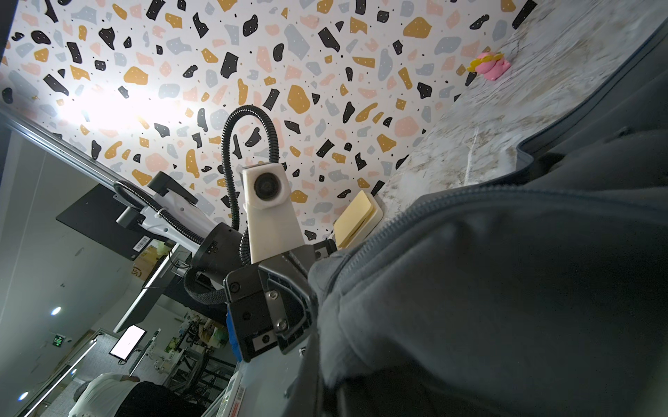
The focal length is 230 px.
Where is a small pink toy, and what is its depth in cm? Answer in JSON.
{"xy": [490, 64], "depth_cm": 42.9}
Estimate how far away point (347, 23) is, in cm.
55.4
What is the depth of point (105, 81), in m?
0.598
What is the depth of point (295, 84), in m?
0.602
